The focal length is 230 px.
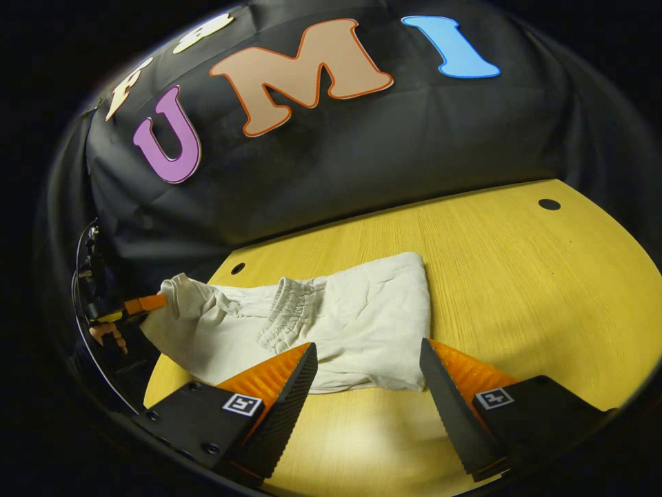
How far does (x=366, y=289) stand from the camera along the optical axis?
32.3cm

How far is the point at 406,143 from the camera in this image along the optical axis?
432 mm

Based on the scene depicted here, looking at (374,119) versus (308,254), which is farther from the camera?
(308,254)

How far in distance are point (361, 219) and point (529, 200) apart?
0.45 metres

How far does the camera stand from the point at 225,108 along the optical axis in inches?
15.72

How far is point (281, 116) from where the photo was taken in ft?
1.37

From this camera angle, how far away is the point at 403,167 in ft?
1.54

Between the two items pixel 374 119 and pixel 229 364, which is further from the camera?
pixel 374 119

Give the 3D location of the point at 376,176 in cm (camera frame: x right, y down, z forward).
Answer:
(10.6, -19.9, 50.0)

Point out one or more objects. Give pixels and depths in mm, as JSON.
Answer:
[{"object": "yellow wooden table", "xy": [543, 289], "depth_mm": 194}]

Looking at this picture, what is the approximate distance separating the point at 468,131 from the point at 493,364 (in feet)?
1.73

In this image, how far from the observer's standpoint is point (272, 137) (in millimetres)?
458

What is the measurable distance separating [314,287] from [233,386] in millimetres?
288

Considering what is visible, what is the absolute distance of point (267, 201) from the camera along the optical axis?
586mm

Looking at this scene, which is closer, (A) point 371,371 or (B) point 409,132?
(A) point 371,371

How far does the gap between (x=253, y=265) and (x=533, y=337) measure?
0.67m

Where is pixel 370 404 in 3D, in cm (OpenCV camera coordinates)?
(3.7, 20.5, 19.3)

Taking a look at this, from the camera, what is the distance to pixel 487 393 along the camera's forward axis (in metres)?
0.06
